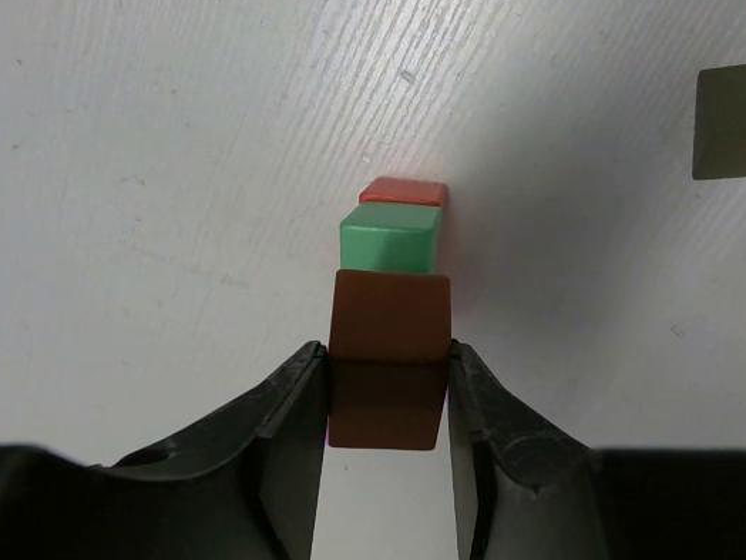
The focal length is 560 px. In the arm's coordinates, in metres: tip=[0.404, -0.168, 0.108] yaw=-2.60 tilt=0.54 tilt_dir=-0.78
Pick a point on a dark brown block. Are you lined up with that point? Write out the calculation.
Dark brown block: at (386, 405)
Where the gripper would land: (389, 356)
Error right in the picture ≈ 0.002 m
Error up in the picture ≈ -0.009 m
Picture right, in the arm's axes = (cos(yaw), sin(yaw)) = (cos(-2.60), sin(-2.60)) = (-0.857, -0.516)
Picture up, in the arm's axes = (-sin(yaw), cos(yaw)) = (0.516, -0.857)
Move = error right × picture right + error up × picture up = 0.002 × (-0.857, -0.516) + (-0.009) × (0.516, -0.857) = (-0.006, 0.007) m
Target = tip + move = (0.404, -0.168) + (-0.006, 0.007) = (0.398, -0.161) m
Distance to move = √((-0.006)² + 0.007²) = 0.009 m
Lined up (within 0.02 m)? 0.009 < 0.02, so yes
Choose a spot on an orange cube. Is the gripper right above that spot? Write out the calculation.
Orange cube: at (406, 191)
Where the gripper would land: (389, 356)
Error right in the picture ≈ -0.008 m (measured parallel to the ground, though from here the point appears right of the landing spot)
Error up in the picture ≈ 0.029 m
Picture right, in the arm's axes = (cos(yaw), sin(yaw)) = (cos(-2.60), sin(-2.60)) = (-0.857, -0.516)
Picture up, in the arm's axes = (-sin(yaw), cos(yaw)) = (0.516, -0.857)
Move = error right × picture right + error up × picture up = -0.008 × (-0.857, -0.516) + 0.029 × (0.516, -0.857) = (0.022, -0.021) m
Target = tip + move = (0.404, -0.168) + (0.022, -0.021) = (0.426, -0.189) m
Distance to move = √(0.022² + (-0.021)²) = 0.030 m
Lined up (within 0.02 m)? 0.030 ≥ 0.02, so no
